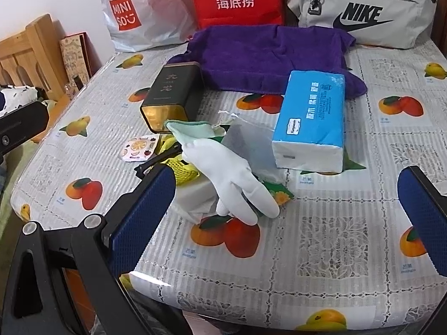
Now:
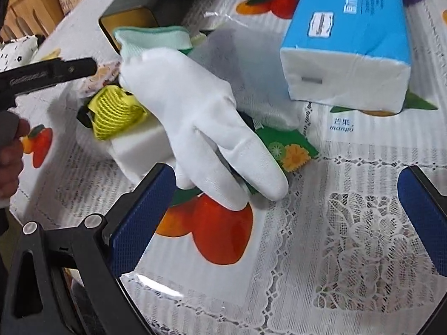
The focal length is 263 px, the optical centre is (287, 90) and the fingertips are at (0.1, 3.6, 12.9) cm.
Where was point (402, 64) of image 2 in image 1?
[337, 147]
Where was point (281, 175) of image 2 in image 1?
[276, 206]
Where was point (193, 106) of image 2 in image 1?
[229, 171]
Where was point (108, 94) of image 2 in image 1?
[172, 164]
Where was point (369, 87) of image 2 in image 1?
[320, 159]
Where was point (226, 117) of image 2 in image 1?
[247, 176]
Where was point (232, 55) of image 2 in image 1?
[243, 143]
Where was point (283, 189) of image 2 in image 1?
[278, 214]
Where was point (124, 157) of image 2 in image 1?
[181, 201]
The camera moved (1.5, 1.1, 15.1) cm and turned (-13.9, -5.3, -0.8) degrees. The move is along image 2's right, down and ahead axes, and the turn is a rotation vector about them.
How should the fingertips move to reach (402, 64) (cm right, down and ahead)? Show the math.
Same point in image 1: (337, 147)
Lens distortion: too large to triangulate
Depth by eye ≈ 15.3 cm
Right of the camera ≈ 7.2 cm
Down from the camera ≈ -1.7 cm
From the fingertips = (right, down, depth) − fingertips = (7.2, -1.7, 15.3) − (0.1, 3.6, 12.9) = (7.1, -5.3, 2.4) cm
Between the fingers? no
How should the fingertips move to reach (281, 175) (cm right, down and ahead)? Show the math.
Same point in image 1: (276, 206)
Lens distortion: too large to triangulate
Depth by eye ≈ 13.2 cm
Right of the camera = (x − centre x) × depth / focal length = (281 − 287) × 13.2 / 263 = -0.3 cm
Down from the camera = (y − centre y) × depth / focal length = (175 − 90) × 13.2 / 263 = 4.3 cm
From the fingertips = (right, down, depth) − fingertips = (-0.3, 4.3, 13.2) − (0.1, 3.6, 12.9) = (-0.4, 0.7, 0.3) cm
Between the fingers? yes
